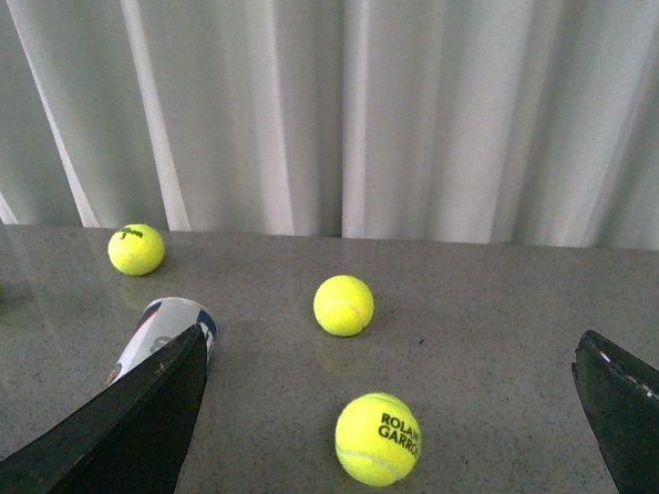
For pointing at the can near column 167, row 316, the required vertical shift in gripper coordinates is down.
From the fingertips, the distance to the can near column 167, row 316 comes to 36.5 cm.
